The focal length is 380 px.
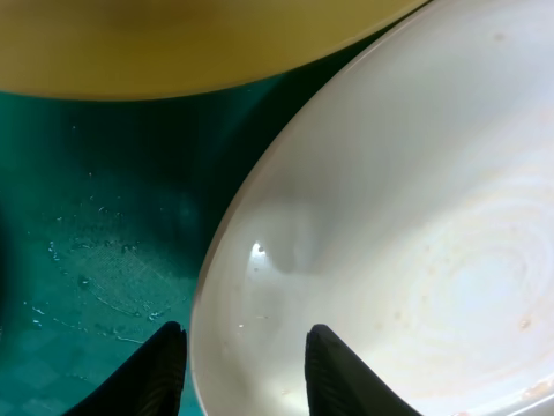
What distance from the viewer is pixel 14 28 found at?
0.068 m

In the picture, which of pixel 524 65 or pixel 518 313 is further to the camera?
pixel 518 313

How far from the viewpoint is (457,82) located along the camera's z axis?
91mm

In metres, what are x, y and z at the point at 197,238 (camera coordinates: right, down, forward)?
(-0.022, 0.008, 0.102)

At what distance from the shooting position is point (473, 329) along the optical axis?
135 mm

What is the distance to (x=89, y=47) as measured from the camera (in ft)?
0.238

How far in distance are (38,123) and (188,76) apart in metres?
0.036

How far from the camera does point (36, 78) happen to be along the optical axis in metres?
0.071

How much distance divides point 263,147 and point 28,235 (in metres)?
0.065

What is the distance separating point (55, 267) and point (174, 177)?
0.139 feet

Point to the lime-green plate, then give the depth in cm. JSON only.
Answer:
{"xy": [164, 46], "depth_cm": 7.6}

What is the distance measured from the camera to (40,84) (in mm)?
72

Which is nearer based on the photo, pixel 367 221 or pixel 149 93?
pixel 149 93

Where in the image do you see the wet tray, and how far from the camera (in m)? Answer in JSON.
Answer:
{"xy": [83, 198], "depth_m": 0.090}

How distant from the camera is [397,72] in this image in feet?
0.285

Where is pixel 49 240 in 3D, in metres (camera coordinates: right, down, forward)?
(-0.060, 0.009, 0.094)

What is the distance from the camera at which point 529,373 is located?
15.4 centimetres

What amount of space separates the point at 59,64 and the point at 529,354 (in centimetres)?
17.9

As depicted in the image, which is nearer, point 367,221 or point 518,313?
point 367,221
